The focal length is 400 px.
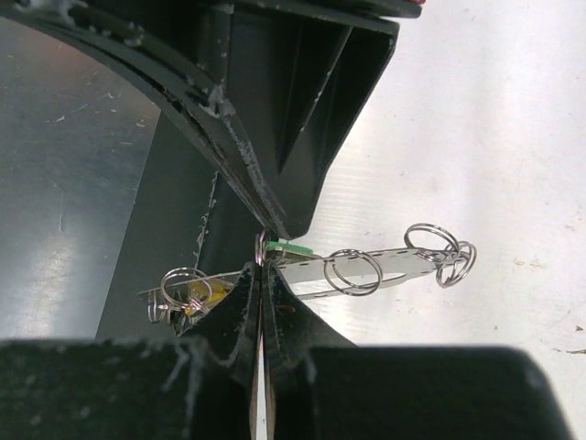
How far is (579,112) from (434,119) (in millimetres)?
125

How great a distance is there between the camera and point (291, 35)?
0.367 ft

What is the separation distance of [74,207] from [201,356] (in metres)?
0.348

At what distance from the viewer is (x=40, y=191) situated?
33.4 cm

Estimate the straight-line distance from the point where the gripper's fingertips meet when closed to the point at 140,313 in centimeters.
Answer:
19.8

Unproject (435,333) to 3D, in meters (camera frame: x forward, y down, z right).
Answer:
(0.305, 0.085, 0.107)

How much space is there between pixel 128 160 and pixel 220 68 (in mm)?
289

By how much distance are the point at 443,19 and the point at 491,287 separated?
255 mm

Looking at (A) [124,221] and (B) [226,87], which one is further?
(A) [124,221]

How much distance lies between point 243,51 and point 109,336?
27.4 centimetres

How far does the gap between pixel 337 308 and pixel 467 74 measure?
0.245 metres

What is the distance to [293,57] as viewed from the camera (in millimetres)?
116

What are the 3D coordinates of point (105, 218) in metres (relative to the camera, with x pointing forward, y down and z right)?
(0.328, -0.001, -0.161)

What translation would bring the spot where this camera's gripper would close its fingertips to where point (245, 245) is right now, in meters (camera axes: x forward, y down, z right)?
(0.175, 0.002, -0.027)

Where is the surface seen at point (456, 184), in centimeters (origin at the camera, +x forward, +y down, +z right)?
(34.0, -3.0, 13.6)

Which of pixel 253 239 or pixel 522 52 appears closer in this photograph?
pixel 253 239

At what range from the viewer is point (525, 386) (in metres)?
0.032

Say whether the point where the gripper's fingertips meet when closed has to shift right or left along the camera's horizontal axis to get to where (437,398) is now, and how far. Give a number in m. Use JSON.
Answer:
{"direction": "right", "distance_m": 0.023}

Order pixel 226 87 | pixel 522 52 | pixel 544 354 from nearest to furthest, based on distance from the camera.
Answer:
pixel 226 87 → pixel 544 354 → pixel 522 52

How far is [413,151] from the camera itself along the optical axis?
0.349 m

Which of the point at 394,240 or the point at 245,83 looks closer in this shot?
the point at 245,83

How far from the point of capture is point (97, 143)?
0.348 metres

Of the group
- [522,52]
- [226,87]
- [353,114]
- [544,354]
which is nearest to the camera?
[226,87]

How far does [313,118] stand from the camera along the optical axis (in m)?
0.134

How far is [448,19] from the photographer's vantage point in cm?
38.9

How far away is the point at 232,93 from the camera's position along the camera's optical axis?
3.98 inches

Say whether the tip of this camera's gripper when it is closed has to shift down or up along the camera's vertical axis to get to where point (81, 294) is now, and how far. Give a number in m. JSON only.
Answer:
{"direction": "down", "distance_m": 0.042}
